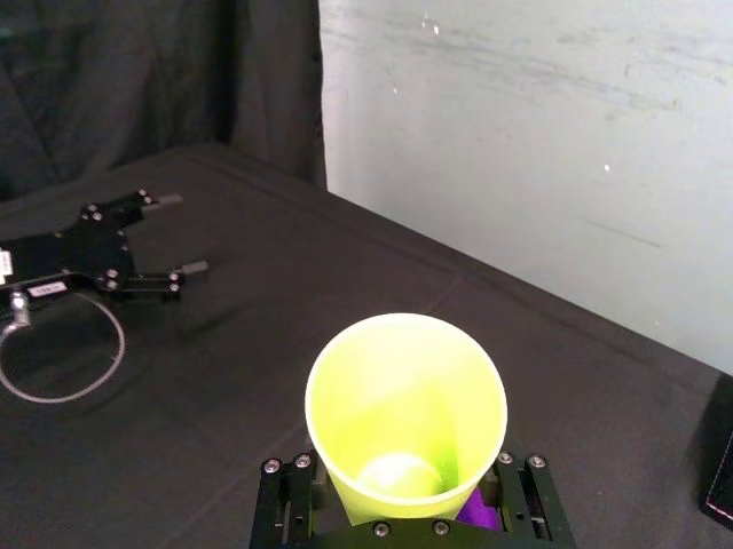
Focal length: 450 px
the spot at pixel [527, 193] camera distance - 29 inches
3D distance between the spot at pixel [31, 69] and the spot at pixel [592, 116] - 31 inches
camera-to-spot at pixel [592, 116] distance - 24 inches
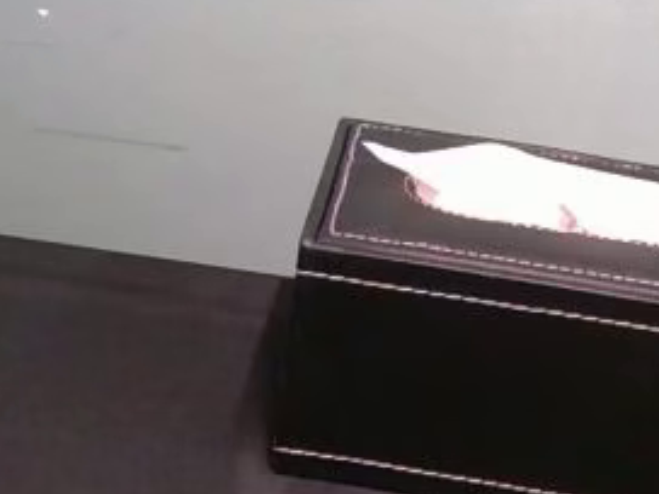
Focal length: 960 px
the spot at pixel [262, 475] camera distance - 14 inches
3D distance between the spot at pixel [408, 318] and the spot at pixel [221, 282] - 7 inches
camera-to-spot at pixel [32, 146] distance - 30 inches
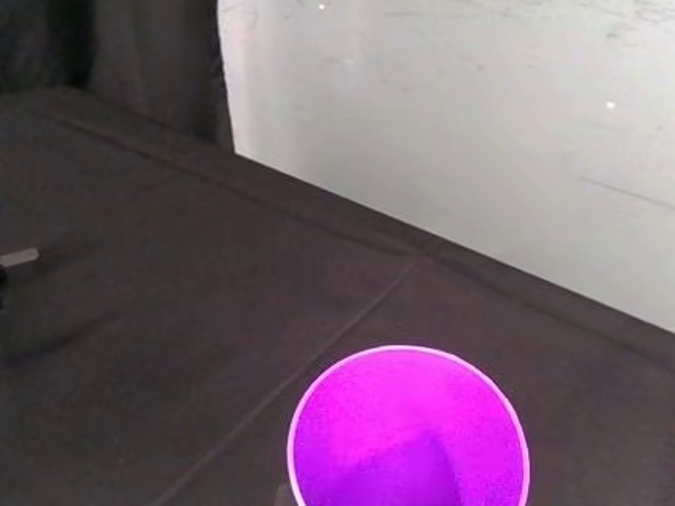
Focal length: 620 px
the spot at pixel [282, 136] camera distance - 40 inches
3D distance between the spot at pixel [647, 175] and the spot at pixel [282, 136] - 22 inches
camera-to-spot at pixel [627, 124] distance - 25 inches
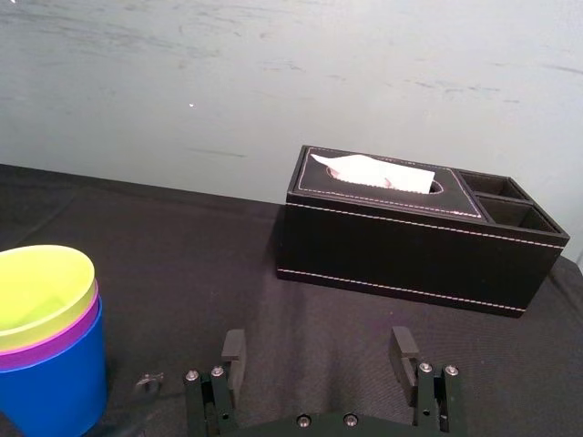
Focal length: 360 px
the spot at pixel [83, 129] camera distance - 29 inches
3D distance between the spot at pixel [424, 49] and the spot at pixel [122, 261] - 22 inches
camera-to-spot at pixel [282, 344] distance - 11 inches
